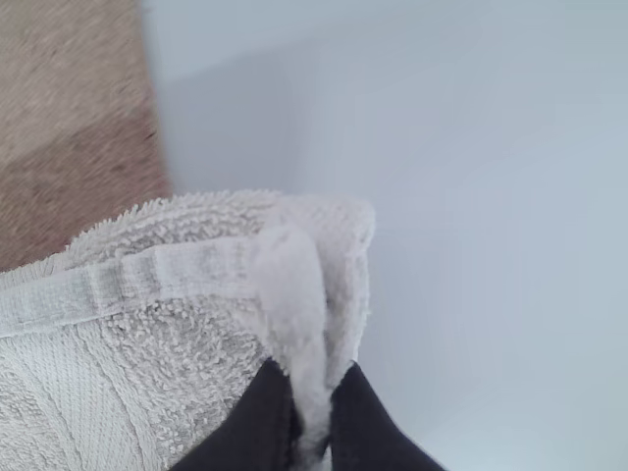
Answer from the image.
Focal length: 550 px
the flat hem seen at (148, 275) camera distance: 0.098 meters
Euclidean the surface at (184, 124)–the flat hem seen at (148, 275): 0.034 meters
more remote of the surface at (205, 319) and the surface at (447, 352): the surface at (447, 352)
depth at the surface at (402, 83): 0.109 meters
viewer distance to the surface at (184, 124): 0.109 meters
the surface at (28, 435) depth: 0.105 meters
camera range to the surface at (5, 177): 0.109 meters
